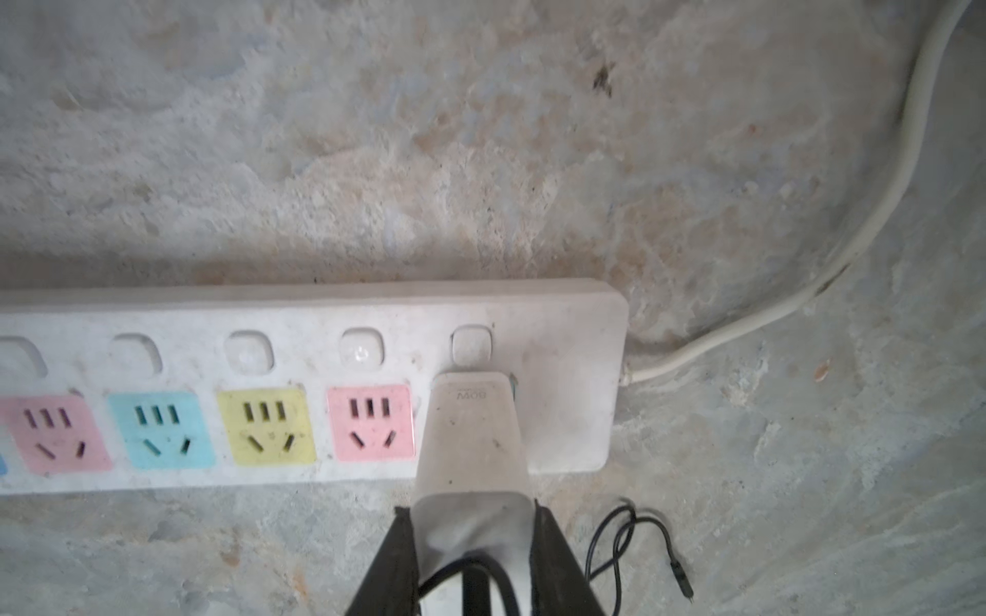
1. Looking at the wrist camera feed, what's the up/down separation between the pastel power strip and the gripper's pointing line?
Up: 1.6 cm.
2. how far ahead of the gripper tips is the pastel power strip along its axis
About 3.7 cm.
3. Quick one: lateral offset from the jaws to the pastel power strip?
Left: 10.4 cm.
